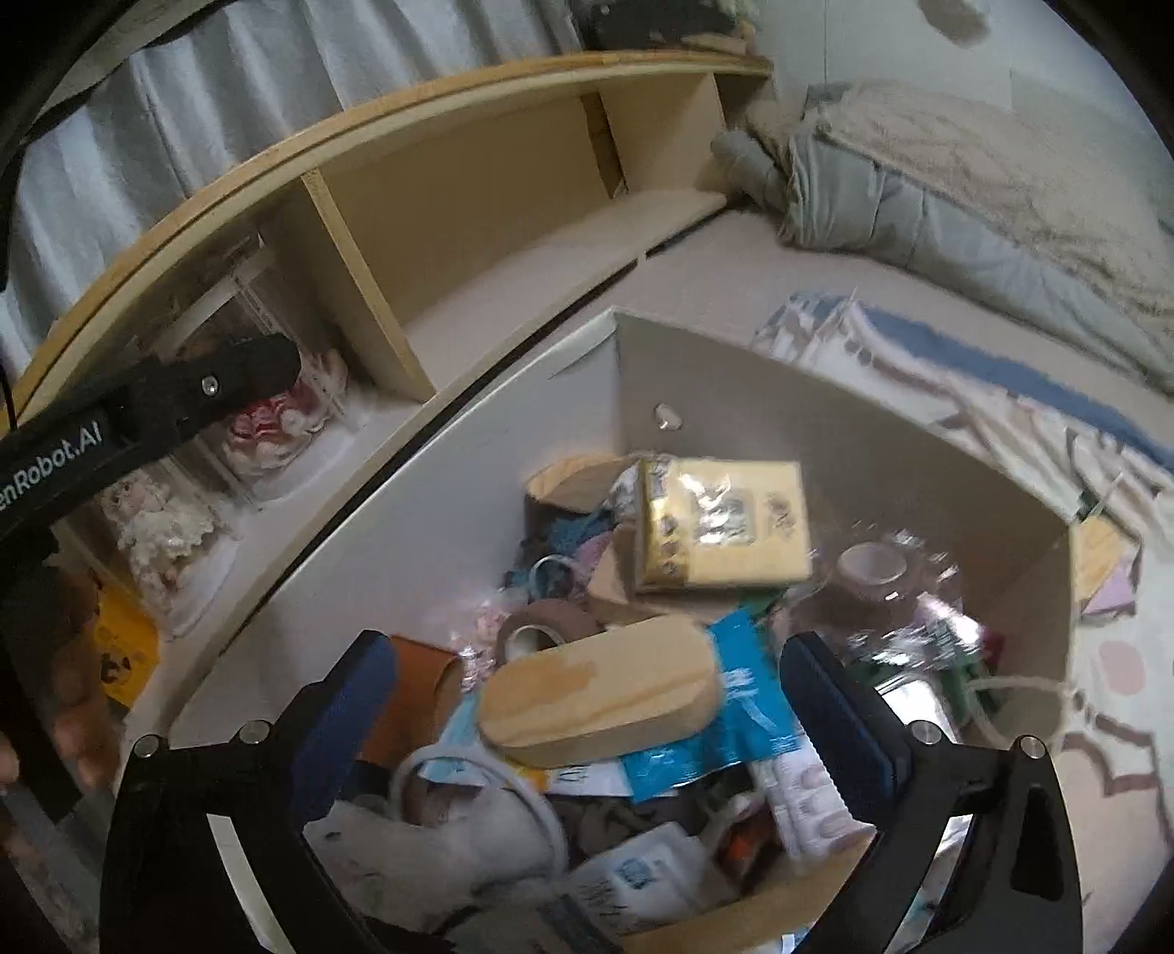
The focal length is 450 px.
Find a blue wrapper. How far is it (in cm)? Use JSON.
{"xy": [752, 726], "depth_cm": 13.6}
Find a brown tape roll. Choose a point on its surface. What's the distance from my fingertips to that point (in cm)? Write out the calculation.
Where the fingertips would meet: at (594, 630), depth ≈ 12.9 cm
Brown tape roll: at (548, 624), depth ≈ 18.3 cm
Ahead = object depth - fingertip depth = 18.3 - 12.9 = 5.4 cm
Right of the fingertips ≈ -1.9 cm
Down from the fingertips ≈ 1.3 cm
Total distance = sqrt(ahead^2 + right^2 + down^2) = sqrt(5.4^2 + (-1.9)^2 + 1.3^2) = 5.9 cm
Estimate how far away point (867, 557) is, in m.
0.167
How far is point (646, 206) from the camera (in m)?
0.686
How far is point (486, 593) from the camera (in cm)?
24.6
